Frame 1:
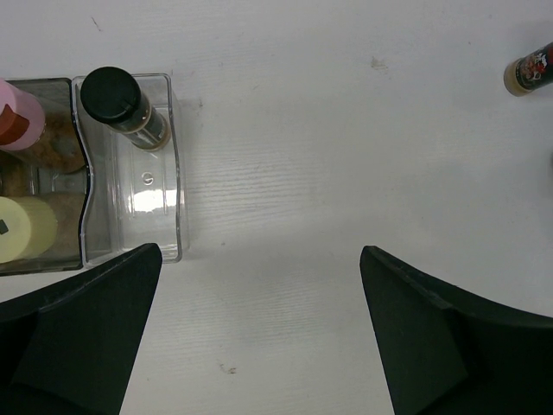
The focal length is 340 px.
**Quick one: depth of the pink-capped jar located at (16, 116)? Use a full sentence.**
From the viewpoint of this photo, the pink-capped jar located at (16, 116) is 231 mm away.

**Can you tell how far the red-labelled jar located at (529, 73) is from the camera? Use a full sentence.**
The distance between the lens and the red-labelled jar located at (529, 73) is 338 mm.

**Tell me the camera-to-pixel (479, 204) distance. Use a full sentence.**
Measured from the camera, pixel (479, 204) is 362 mm away.

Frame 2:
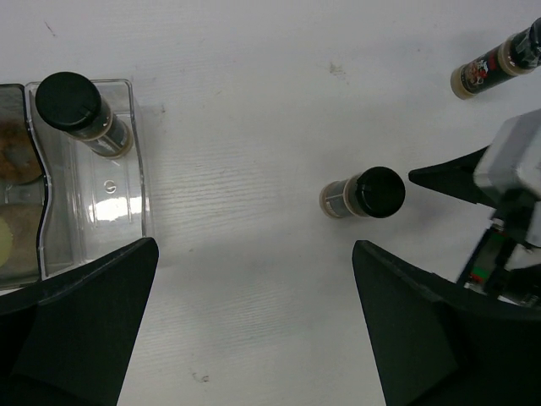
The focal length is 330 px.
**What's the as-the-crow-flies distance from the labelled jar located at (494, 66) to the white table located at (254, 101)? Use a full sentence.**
The actual distance between the labelled jar located at (494, 66) and the white table located at (254, 101) is close to 246 mm.

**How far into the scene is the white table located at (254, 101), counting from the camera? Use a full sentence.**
From the lens, the white table located at (254, 101) is about 350 mm away.

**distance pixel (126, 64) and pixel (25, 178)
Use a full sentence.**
The 3D distance between pixel (126, 64) and pixel (25, 178) comes to 146 mm.

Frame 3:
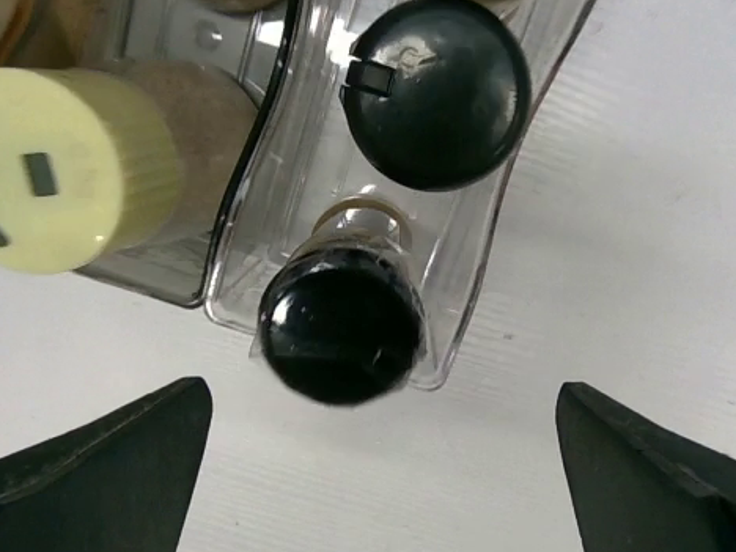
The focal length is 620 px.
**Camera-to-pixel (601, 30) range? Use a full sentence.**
Looking through the camera, pixel (601, 30) is about 225 mm away.

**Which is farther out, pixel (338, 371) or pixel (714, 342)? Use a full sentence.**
Given pixel (338, 371) and pixel (714, 342), the farther one from the lens is pixel (714, 342).

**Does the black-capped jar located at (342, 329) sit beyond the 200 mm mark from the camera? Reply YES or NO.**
NO

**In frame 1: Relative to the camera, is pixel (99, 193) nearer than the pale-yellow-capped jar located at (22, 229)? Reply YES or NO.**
NO

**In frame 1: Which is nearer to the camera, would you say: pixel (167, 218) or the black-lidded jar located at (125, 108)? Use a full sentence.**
Comparing pixel (167, 218) and the black-lidded jar located at (125, 108), the smaller distance from the camera belongs to the black-lidded jar located at (125, 108).

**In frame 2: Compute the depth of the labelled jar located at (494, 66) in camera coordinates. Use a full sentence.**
Measured from the camera, the labelled jar located at (494, 66) is 328 mm away.

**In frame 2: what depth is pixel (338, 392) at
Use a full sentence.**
The estimated depth of pixel (338, 392) from the camera is 349 mm.

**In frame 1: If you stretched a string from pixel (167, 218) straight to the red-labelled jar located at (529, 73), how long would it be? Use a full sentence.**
The real-world distance between pixel (167, 218) and the red-labelled jar located at (529, 73) is approximately 395 mm.

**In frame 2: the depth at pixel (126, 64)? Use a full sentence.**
In camera coordinates, pixel (126, 64) has a depth of 332 mm.

